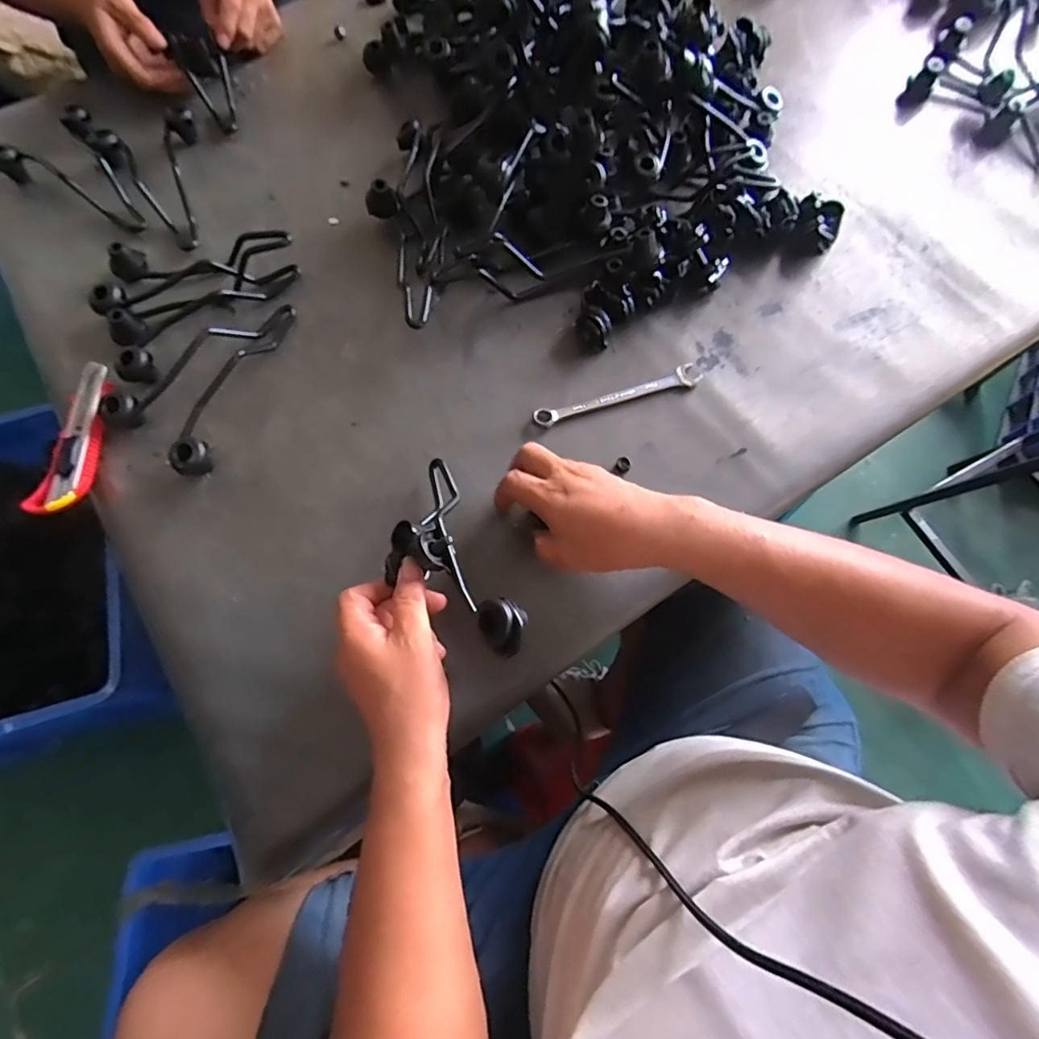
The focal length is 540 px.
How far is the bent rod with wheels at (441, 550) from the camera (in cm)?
40.6
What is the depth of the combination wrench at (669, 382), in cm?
51.9
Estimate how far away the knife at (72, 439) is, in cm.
49.1
